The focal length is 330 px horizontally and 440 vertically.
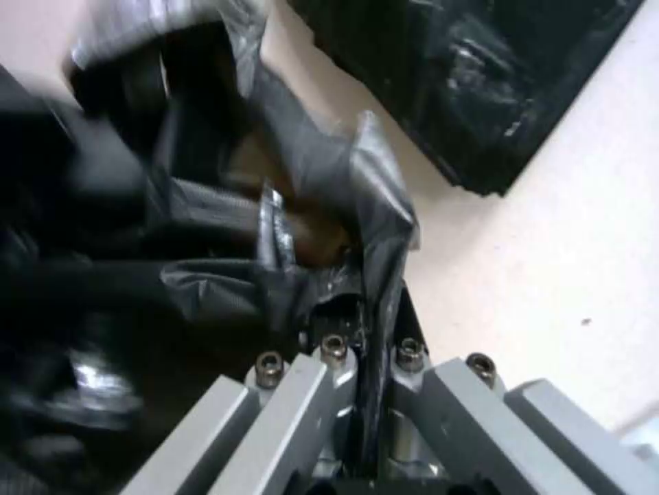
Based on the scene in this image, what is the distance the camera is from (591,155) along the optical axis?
0.309 metres

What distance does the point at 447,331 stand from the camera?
42.1cm

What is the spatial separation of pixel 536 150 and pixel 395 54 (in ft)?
0.473

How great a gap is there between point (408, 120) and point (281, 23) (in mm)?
182

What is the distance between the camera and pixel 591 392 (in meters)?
0.377

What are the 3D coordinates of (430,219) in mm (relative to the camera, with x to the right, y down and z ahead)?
(117, -26, 387)

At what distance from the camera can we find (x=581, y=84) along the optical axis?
272 millimetres

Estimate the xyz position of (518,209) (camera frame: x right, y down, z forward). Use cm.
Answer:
(19.8, -3.1, 34.7)

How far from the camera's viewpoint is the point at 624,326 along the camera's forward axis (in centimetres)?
34.4

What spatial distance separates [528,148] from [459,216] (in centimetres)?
9.3

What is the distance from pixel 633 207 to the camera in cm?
31.0

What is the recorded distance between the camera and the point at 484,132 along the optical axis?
0.291 m

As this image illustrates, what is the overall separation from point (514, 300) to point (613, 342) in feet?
0.333

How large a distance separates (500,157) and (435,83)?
8.0 centimetres

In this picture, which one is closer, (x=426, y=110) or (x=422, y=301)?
(x=426, y=110)

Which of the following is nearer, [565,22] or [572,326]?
[565,22]

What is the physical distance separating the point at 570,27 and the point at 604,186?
128 mm

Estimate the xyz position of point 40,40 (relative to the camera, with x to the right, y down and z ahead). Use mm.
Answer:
(-451, -244, 516)

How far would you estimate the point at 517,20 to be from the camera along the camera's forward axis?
25.7 cm

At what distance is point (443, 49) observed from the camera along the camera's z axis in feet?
0.912

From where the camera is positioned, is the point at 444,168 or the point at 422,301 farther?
the point at 422,301
